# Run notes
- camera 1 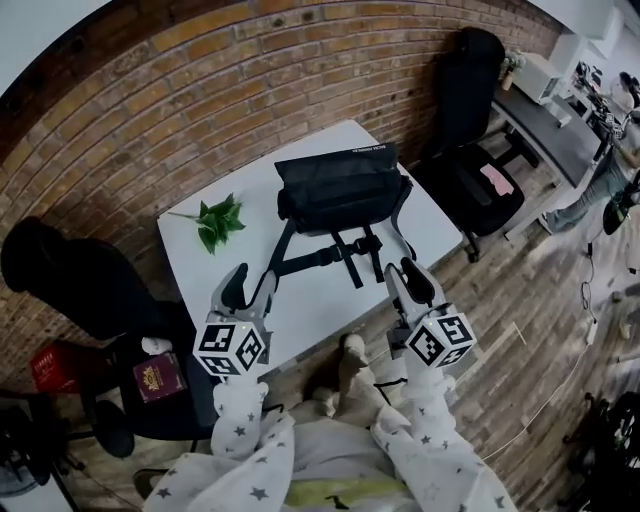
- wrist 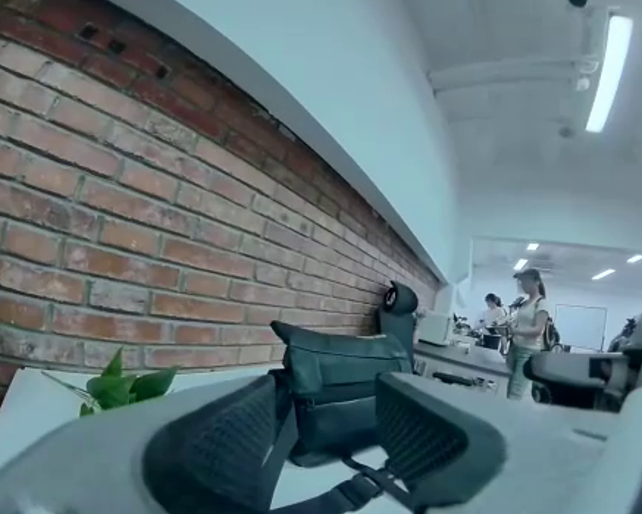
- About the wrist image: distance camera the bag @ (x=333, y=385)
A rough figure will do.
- 30 cm.
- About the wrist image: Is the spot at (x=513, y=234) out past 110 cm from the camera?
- Yep.
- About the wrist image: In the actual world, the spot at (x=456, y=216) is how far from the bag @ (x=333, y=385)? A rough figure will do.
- 277 cm.
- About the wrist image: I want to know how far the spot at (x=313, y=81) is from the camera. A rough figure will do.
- 49 cm.
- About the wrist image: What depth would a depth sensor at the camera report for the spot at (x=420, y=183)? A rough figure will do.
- 121 cm.
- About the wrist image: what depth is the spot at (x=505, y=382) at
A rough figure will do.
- 96 cm.
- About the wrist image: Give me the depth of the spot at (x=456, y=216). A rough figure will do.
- 243 cm.
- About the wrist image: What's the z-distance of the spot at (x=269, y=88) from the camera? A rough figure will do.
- 44 cm.
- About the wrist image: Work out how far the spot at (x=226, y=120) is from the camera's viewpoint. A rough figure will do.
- 47 cm.
